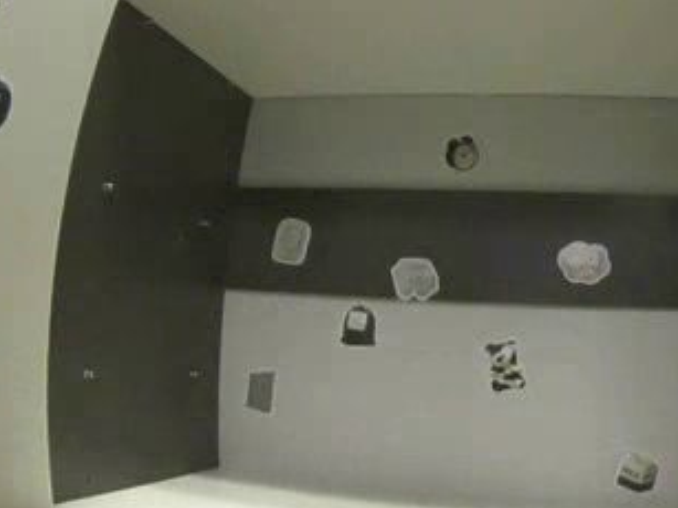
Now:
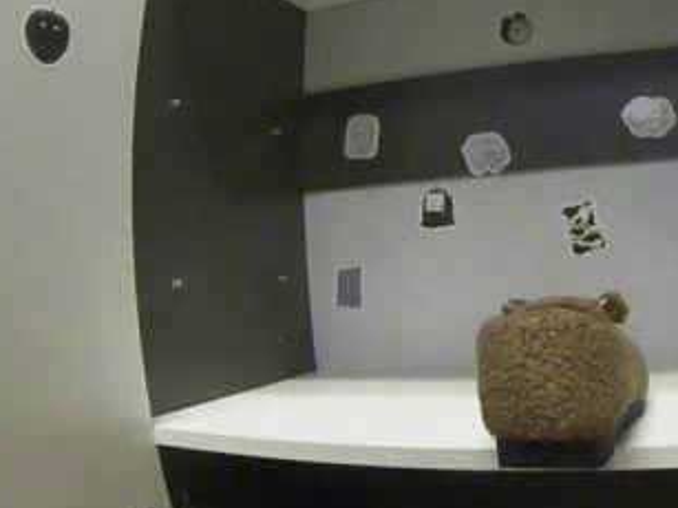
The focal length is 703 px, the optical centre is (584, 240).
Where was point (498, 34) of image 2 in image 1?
[443, 155]
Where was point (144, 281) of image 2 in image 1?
[56, 372]
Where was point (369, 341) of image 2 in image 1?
[276, 448]
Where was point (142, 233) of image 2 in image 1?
[59, 322]
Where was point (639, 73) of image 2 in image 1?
[580, 217]
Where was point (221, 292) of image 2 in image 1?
[132, 384]
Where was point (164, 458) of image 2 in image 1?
out of view
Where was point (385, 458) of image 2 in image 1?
out of view
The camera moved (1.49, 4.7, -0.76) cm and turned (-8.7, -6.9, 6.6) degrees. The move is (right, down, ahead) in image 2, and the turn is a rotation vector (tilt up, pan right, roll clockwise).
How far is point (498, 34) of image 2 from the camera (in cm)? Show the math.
Match in image 1: (443, 155)
Lens distortion: too large to triangulate
Estimated depth ~ 73.5 cm
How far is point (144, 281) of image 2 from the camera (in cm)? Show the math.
Match in image 1: (56, 372)
Lens distortion: too large to triangulate
Estimated depth ~ 44.4 cm
